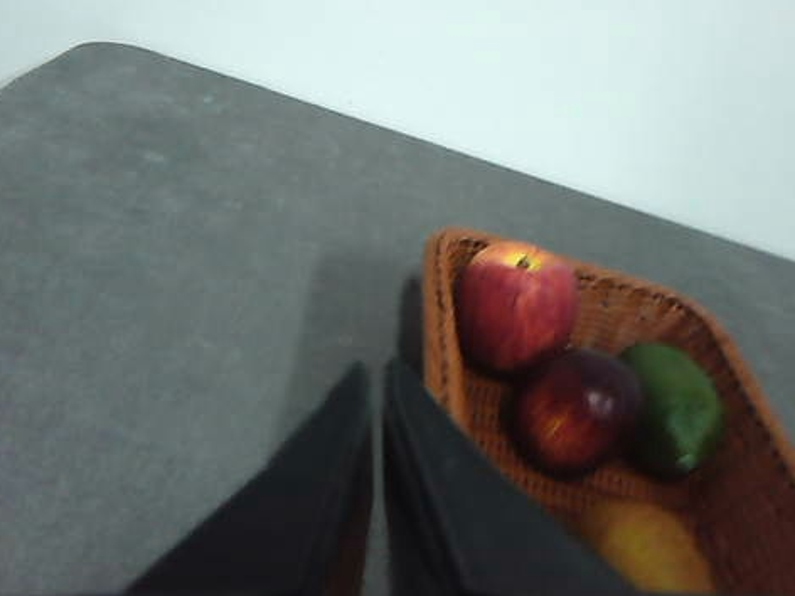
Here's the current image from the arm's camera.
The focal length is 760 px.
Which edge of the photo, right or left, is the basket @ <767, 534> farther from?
left
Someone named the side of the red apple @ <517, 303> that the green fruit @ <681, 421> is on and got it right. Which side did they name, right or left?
right
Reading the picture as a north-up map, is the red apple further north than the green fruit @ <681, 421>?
yes
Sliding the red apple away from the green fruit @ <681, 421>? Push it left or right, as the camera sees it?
left
